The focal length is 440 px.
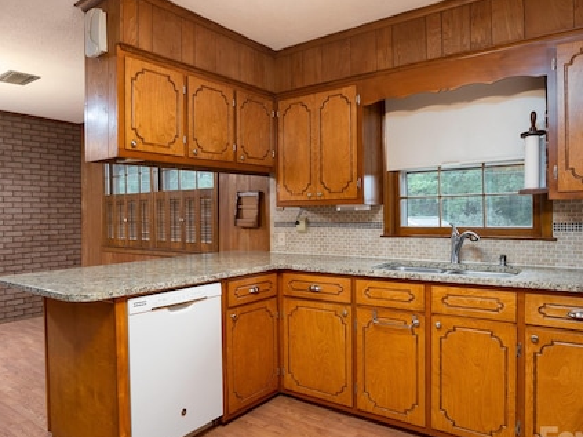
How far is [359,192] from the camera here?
3.03 meters

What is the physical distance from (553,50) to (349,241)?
1673 mm

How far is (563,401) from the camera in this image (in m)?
2.20

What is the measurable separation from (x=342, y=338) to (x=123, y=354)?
1338 millimetres

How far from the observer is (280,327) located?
299 cm

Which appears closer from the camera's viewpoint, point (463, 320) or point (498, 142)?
point (463, 320)

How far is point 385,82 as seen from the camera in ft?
9.79

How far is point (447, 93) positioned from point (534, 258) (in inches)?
45.6

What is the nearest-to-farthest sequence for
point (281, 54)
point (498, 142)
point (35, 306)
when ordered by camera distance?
point (498, 142) → point (281, 54) → point (35, 306)

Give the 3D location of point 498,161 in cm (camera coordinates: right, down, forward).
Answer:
(127, -35, 291)

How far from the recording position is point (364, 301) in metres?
2.66

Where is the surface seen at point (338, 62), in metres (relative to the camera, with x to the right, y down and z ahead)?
(0.32, -1.11, 3.17)

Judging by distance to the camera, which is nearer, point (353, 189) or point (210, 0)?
point (210, 0)

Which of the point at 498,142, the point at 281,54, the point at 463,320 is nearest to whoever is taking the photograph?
the point at 463,320

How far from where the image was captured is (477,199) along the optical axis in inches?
119

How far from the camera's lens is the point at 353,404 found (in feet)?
8.99

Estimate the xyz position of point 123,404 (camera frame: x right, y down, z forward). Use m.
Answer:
(-0.78, 0.86, 1.98)

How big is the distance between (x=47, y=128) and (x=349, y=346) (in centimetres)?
473

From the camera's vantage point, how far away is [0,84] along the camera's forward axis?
3.88 metres

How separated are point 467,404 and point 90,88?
2.70 m

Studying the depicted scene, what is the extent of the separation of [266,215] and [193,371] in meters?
1.68

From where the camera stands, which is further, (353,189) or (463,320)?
(353,189)

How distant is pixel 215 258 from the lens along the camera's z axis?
129 inches
